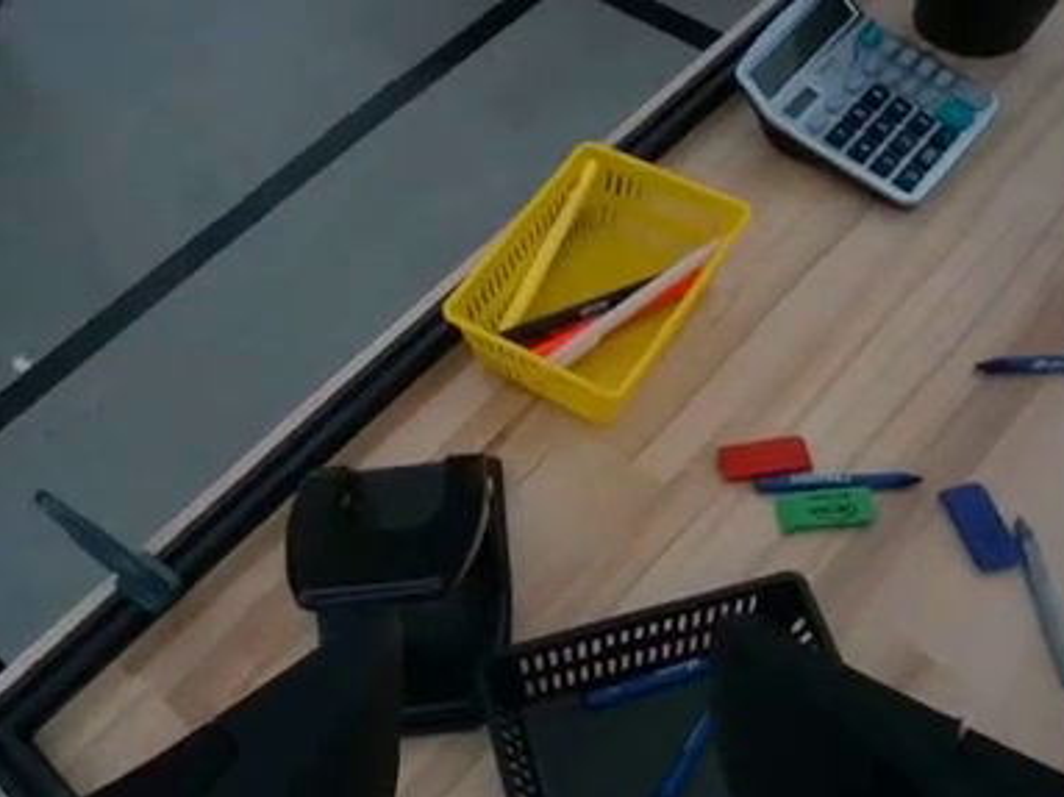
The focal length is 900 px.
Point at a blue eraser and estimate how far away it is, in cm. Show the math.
Position in the image: (987, 537)
Opposite edges: (958, 486), (1004, 568)
Apparent span = √((1004 - 958)² + (568 - 486)²) = 94 px
True span ≈ 4.8 cm
Depth = focal length × true span / apparent span = 900 × 4.8 / 94 = 46.0 cm
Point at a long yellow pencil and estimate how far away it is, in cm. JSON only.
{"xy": [590, 168], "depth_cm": 53.1}
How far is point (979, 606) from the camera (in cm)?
44.7
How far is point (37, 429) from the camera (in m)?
1.568
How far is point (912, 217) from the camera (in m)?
0.560
